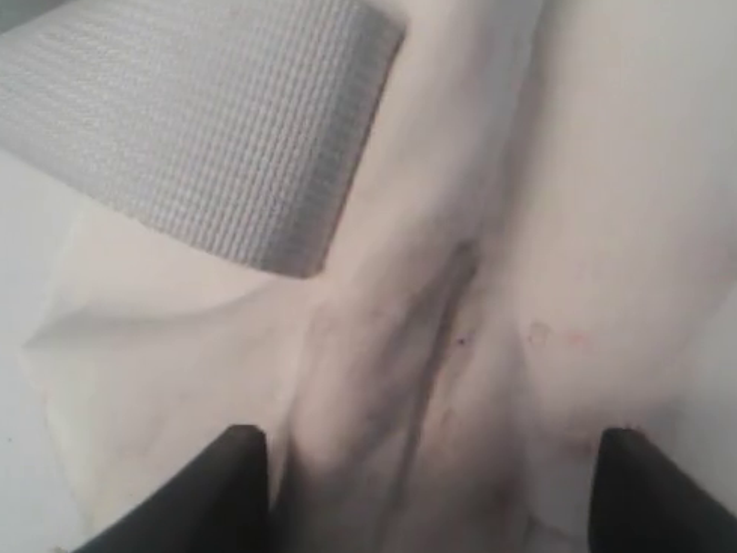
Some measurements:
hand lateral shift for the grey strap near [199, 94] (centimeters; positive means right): -3
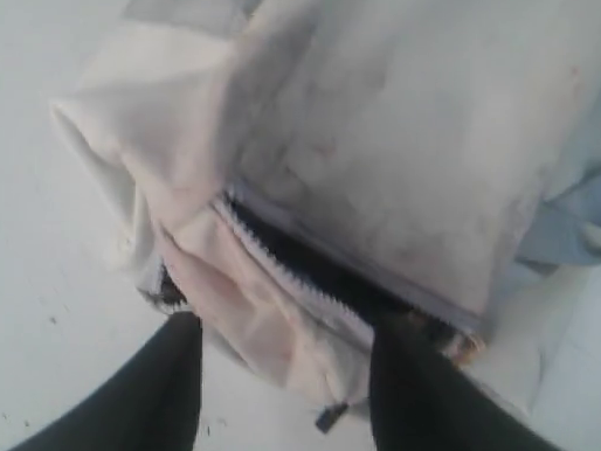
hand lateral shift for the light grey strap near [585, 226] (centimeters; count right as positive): 20
